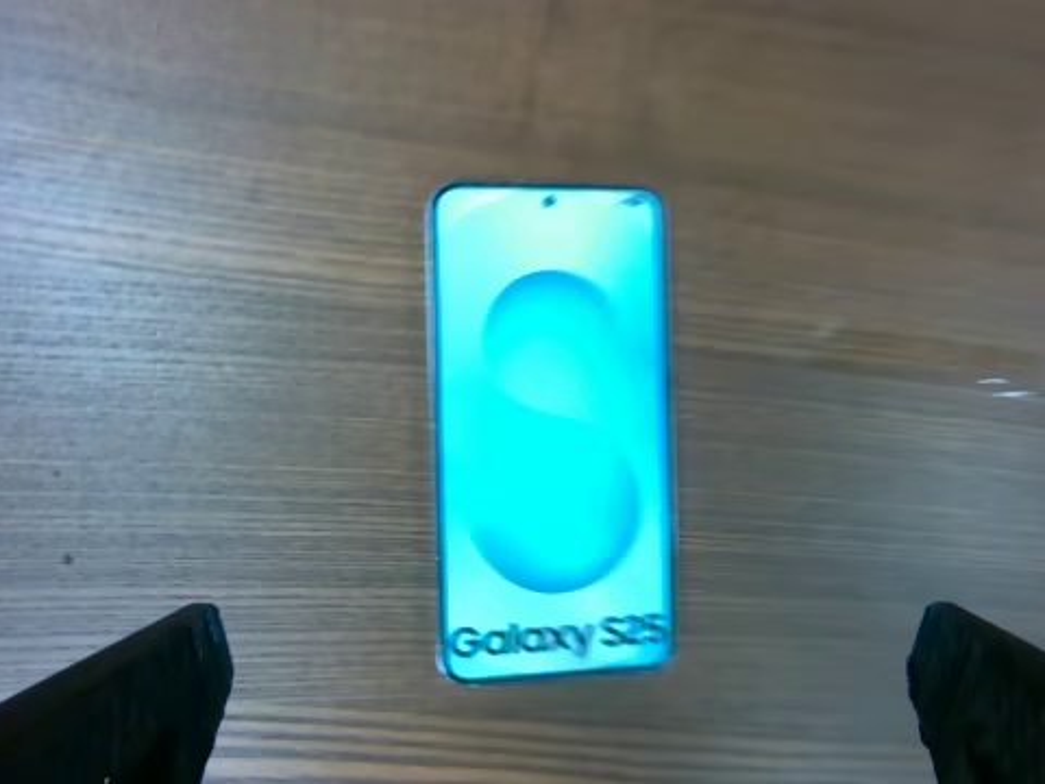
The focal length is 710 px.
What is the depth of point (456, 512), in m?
0.203
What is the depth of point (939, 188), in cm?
23.9
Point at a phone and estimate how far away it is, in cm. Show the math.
Location: (547, 251)
Opposite edges: (546, 186), (559, 673)
Size in the image = √((559 - 546)² + (673 - 186)²) = 487 px
Real size ≈ 14.4 cm
Distance from the camera = focal length × real size / size in the image = 710 × 14.4 / 487 = 21.0 cm
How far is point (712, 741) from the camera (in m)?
0.224
